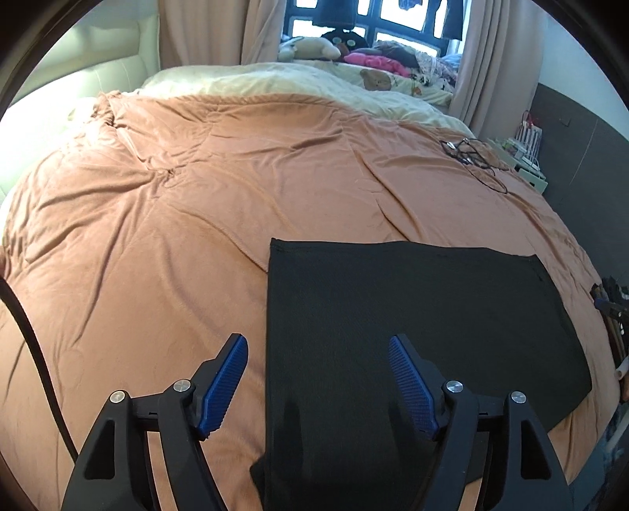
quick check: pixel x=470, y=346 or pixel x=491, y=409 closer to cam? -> pixel x=491, y=409
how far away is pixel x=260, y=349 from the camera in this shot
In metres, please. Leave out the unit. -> 0.206
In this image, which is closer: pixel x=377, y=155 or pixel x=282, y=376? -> pixel x=282, y=376
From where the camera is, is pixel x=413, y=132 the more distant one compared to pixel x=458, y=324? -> yes
